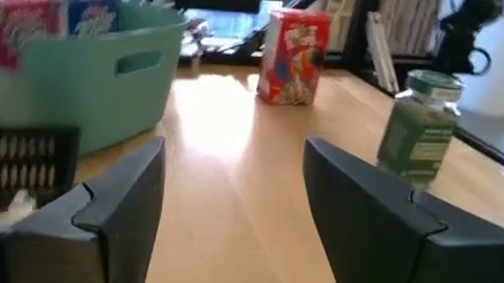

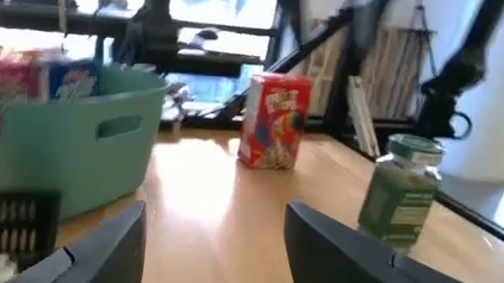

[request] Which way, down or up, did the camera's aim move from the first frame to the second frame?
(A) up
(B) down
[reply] A
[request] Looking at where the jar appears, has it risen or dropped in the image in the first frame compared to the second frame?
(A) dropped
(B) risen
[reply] B
